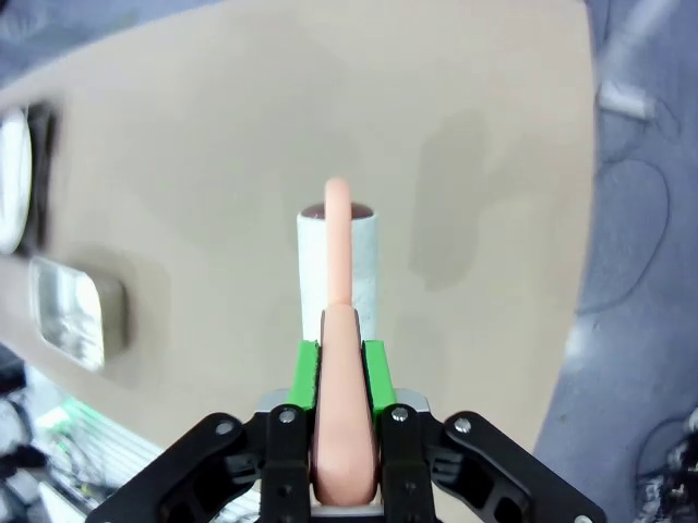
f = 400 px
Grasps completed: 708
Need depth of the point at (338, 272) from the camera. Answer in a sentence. The camera's distance to the point at (338, 272) comes out to 165 mm.
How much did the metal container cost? I can't tell its price from the photo.
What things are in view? A black gripper with green pads, a pinkish handled object, a white cylinder, a shiny metal container, a tan tabletop and some cables are in view.
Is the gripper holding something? Yes, it is.
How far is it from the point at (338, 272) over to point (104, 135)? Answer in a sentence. A string stretched from the point at (338, 272) to point (104, 135) would measure 485 mm.
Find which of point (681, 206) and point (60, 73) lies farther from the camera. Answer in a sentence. Looking at point (681, 206) and point (60, 73), the one further back is point (681, 206).
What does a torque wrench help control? How tightly a bolt is turned
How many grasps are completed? 708 grasps
